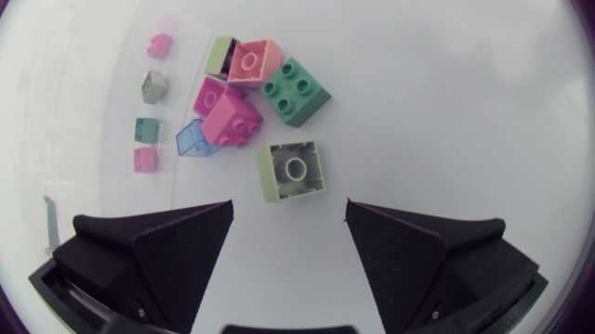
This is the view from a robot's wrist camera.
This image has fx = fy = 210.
**Camera distance of the green four-stud brick seen at x=297, y=91?**
Roughly 11.7cm

**What is the Euclidean distance between point x=160, y=8 and point x=360, y=164?**
Roughly 43.7cm

**Work out how far the light green one-stud brick seen at x=293, y=171 is from the green four-stud brick seen at x=297, y=91.**
Roughly 4.6cm

